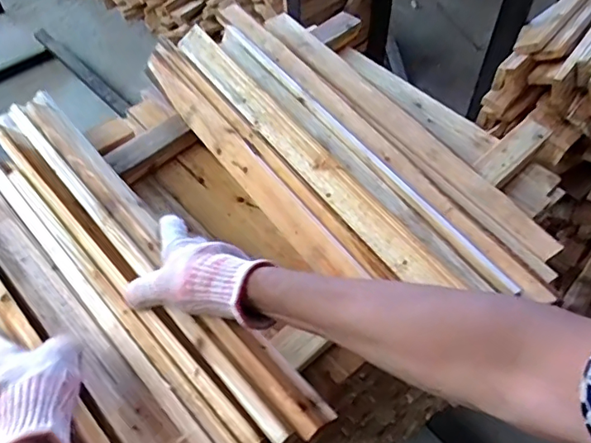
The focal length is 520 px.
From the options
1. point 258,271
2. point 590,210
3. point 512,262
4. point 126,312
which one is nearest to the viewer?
point 258,271

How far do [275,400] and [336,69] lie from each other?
0.515 metres

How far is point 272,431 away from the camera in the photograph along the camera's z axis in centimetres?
42.0

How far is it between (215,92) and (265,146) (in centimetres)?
12.7

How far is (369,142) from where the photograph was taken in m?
0.671

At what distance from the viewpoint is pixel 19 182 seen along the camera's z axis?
23.46 inches

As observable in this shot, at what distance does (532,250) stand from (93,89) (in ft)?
6.621

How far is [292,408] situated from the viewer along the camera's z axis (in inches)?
16.73

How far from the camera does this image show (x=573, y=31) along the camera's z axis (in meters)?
0.837

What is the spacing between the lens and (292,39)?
0.831 meters

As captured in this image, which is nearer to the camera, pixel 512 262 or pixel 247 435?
pixel 247 435

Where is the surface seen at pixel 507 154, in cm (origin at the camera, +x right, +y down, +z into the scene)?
(28.5, -8.9, 70.1)

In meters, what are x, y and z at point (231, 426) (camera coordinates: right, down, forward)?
(-0.053, 0.171, 0.437)

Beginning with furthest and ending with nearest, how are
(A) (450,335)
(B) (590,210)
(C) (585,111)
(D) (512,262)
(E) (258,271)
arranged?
(B) (590,210) → (C) (585,111) → (D) (512,262) → (E) (258,271) → (A) (450,335)

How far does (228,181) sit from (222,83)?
0.134 meters

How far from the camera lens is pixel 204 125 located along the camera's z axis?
70.0cm

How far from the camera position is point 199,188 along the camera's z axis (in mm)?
707

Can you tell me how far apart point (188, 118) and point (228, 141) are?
8.7 centimetres

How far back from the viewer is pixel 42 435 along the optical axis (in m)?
0.347

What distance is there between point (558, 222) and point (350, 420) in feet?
1.891

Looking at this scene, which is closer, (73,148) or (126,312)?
(126,312)

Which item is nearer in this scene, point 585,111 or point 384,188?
point 384,188

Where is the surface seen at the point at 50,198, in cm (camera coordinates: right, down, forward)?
(-27.1, -2.5, 57.9)
